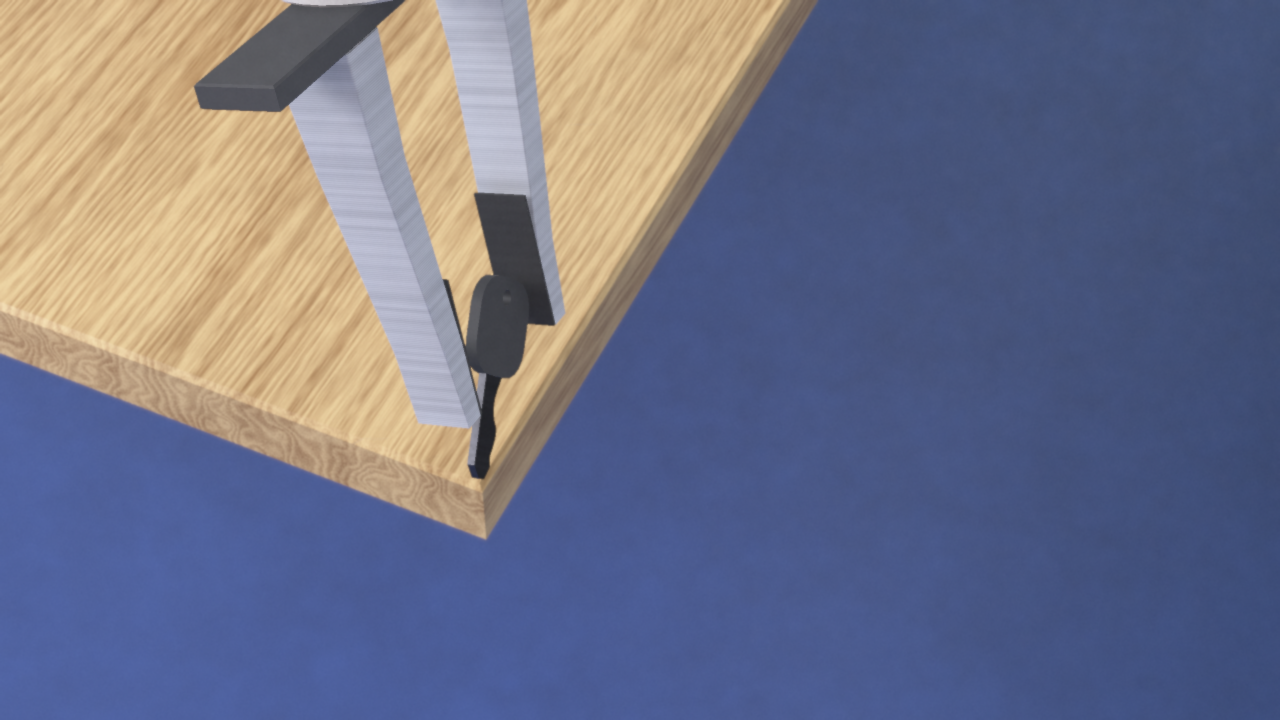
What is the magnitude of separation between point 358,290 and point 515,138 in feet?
0.835

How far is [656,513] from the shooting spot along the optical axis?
1.610 metres

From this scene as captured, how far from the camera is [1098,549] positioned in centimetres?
159.1

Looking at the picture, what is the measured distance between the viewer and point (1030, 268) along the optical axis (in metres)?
1.744

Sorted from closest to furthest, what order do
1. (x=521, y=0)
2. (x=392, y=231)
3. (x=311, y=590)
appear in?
(x=392, y=231) → (x=521, y=0) → (x=311, y=590)

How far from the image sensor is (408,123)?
893 millimetres

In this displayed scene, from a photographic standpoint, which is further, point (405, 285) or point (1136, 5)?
point (1136, 5)

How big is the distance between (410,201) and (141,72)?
387mm

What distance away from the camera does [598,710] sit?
1.515 meters

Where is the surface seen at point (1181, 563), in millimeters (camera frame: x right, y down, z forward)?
(343, 129, 1584)

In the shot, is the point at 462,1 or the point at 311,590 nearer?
the point at 462,1

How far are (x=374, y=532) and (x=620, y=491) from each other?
161mm

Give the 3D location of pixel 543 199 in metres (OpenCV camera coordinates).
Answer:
(-0.024, -0.039, 0.610)

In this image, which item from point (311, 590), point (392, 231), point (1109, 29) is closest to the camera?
point (392, 231)

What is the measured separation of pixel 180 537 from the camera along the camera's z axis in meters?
1.598

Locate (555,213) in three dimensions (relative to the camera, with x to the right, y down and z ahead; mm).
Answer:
(-29, -51, 865)

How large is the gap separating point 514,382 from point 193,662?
778 millimetres

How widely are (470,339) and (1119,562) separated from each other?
105.3cm

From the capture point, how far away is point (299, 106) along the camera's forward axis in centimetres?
53.7

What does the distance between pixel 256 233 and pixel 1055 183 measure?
103.5cm

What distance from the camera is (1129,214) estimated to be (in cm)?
177.7

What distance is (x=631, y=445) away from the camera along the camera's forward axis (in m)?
1.645
